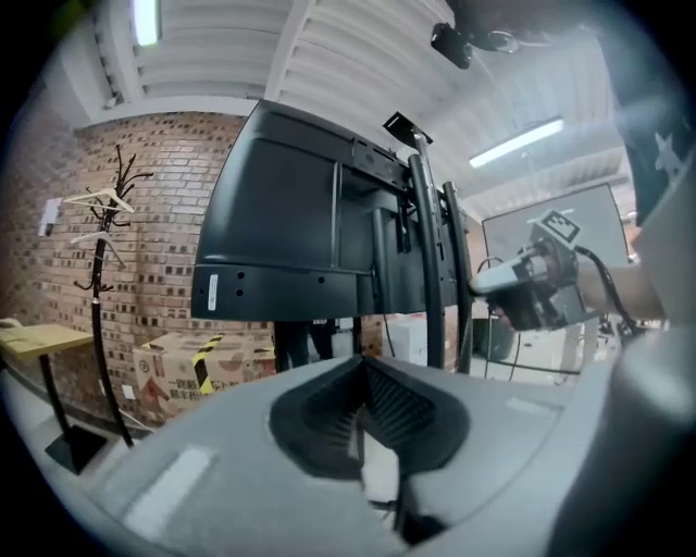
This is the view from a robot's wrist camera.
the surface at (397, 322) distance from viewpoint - 101.3 centimeters
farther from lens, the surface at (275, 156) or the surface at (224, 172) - the surface at (275, 156)
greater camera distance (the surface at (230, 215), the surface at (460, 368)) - the surface at (460, 368)
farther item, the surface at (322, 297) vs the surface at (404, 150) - the surface at (404, 150)
